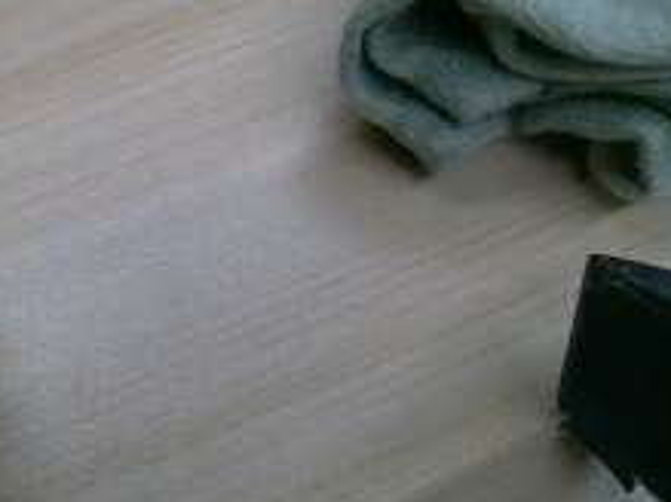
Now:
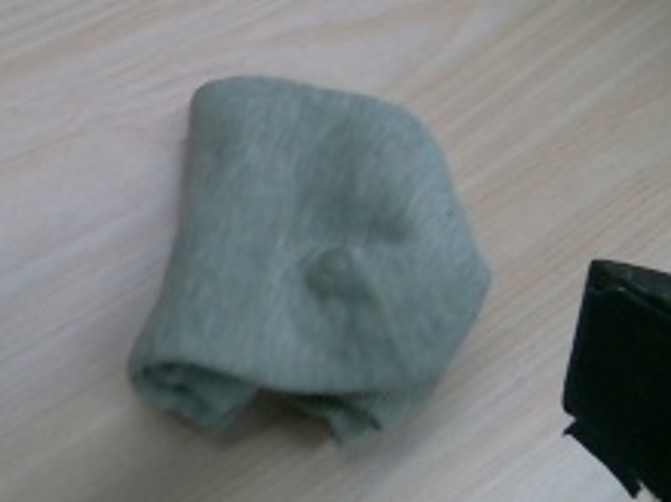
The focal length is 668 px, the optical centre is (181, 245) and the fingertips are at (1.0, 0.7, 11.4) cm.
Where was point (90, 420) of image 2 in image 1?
[266, 149]
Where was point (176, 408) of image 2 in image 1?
[399, 121]
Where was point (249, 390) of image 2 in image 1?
[523, 85]
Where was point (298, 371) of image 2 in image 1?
[618, 33]
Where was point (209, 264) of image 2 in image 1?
out of view
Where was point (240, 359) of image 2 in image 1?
out of view
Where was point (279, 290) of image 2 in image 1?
out of view
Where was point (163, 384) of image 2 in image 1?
[387, 76]
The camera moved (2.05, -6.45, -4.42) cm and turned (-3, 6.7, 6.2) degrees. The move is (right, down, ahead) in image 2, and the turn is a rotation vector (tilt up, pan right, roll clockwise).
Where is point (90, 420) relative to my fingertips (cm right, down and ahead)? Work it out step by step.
Same point in image 1: (266, 149)
Lens distortion: small
Corrected for the turn = (266, 149) rotated by (3, -6.7, -6.2) degrees = (175, 109)
Disparity in y = 109 - 420 = -311 px
Pixels from centre = 109 - 245 = -136 px
Depth = (focal length * move down - pixels from centre * move ahead) / disparity = (668 * (-6.45) - (-136) * (-4.42)) / (-311) = (-4308.6 - 601.12) / (-311) = -4909.72 / (-311) = 15.8 cm
Right of the camera = (x - centre x) * depth / focal length = (90 - 181) * 15.8 / 668 = -2.2 cm
Down from the camera = (y - centre y) * depth / focal length = (420 - 245) * 15.8 / 668 = 4.1 cm
From the fingertips = (right, down, depth) - fingertips = (-2.2, 4.1, 15.8) - (1.0, 0.7, 11.4) = (-3.2, 3.4, 4.4) cm
If I closed now, would that point be between the fingertips? no
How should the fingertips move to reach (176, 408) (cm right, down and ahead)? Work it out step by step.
Same point in image 1: (399, 121)
Lens distortion: small
Corrected for the turn = (399, 121) rotated by (3, -6.7, -6.2) degrees = (301, 70)
Disparity in y = 70 - 408 = -338 px
Pixels from centre = 70 - 245 = -175 px
Depth = (focal length * move down - pixels from centre * move ahead) / disparity = (668 * (-6.45) - (-175) * (-4.42)) / (-338) = (-4308.6 - 773.5) / (-338) = -5082.1 / (-338) = 15.0 cm
Right of the camera = (x - centre x) * depth / focal length = (176 - 181) * 15.0 / 668 = -0.1 cm
Down from the camera = (y - centre y) * depth / focal length = (408 - 245) * 15.0 / 668 = 3.7 cm
From the fingertips = (right, down, depth) - fingertips = (-0.1, 3.7, 15.0) - (1.0, 0.7, 11.4) = (-1.1, 3.0, 3.6) cm
If I closed now, would that point be between the fingertips? no
